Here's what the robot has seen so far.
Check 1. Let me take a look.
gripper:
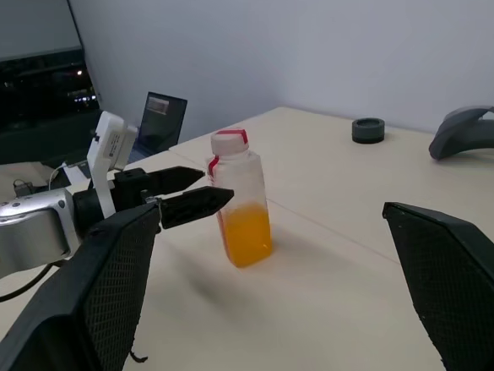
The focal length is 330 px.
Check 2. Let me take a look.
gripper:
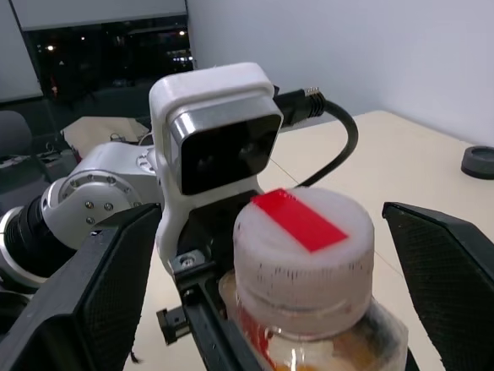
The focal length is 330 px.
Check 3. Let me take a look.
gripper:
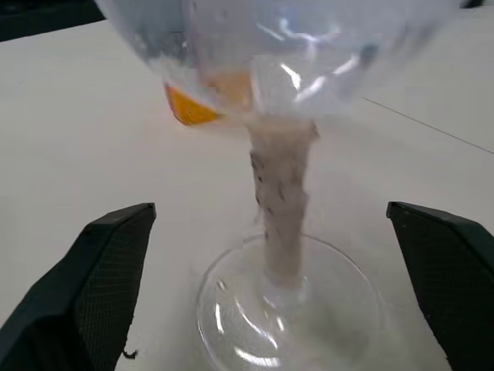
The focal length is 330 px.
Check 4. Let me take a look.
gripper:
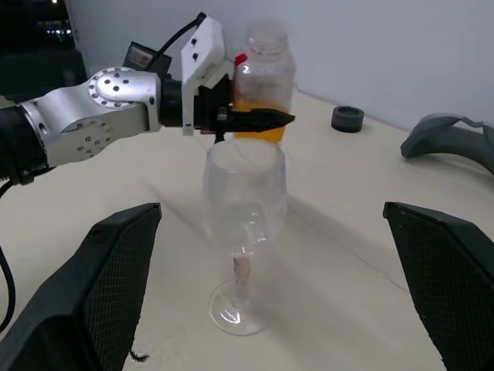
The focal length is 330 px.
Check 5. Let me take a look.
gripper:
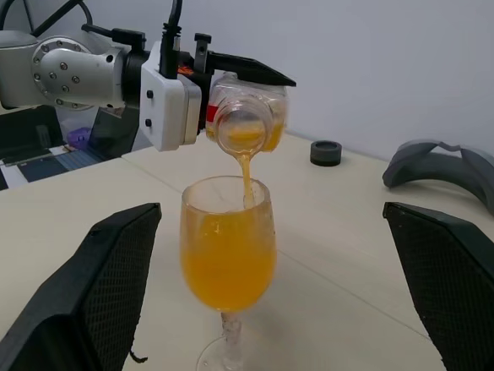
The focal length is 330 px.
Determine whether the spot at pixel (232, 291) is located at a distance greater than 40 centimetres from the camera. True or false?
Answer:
False.
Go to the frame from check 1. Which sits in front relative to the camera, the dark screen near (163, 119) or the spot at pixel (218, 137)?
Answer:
spot at pixel (218, 137)
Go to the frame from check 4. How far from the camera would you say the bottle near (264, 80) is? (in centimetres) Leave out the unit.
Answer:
31.0
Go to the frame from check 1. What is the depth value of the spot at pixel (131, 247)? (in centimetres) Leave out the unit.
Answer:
7.8
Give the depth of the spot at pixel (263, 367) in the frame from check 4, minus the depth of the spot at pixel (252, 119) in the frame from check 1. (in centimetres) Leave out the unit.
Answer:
-61.3
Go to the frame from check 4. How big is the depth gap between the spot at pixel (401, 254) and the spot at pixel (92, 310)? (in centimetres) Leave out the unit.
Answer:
3.6
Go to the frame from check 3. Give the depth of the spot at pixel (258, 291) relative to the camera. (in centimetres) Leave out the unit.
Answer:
12.6
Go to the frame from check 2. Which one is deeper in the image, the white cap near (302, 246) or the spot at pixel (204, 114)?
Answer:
spot at pixel (204, 114)
